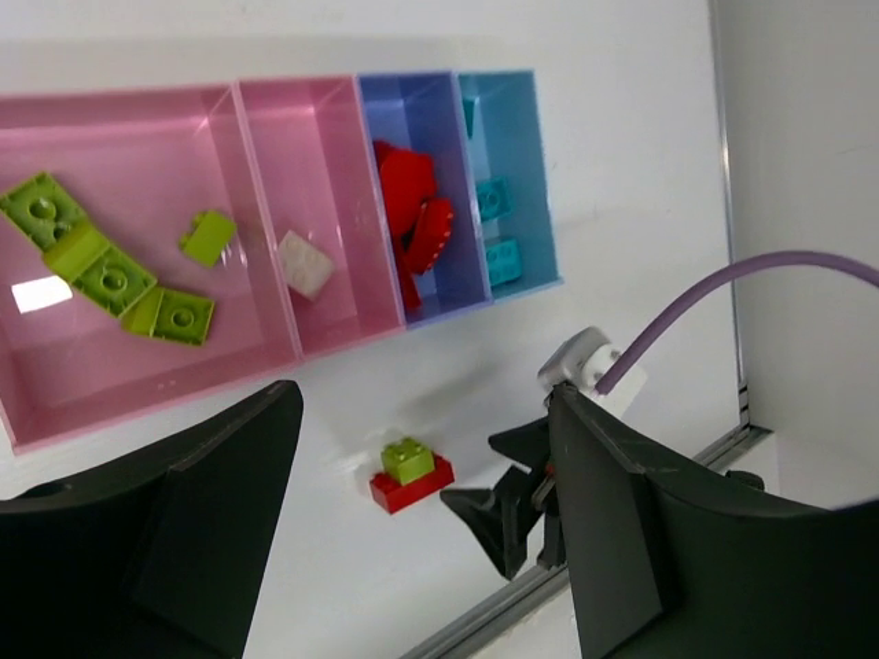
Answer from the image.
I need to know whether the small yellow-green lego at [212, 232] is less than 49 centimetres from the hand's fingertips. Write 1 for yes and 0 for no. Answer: 1
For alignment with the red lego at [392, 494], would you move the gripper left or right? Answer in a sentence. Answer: Measured against the claw, the red lego at [392, 494] lies left.
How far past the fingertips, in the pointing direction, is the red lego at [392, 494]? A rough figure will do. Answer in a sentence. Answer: The fingertips would draw level with the red lego at [392, 494] after a forward move of 0.09 metres.
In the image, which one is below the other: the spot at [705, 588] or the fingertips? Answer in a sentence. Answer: In the image, the spot at [705, 588] is below the fingertips.
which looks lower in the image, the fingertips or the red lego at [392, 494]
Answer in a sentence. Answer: In the image, the red lego at [392, 494] appears lower than the fingertips.
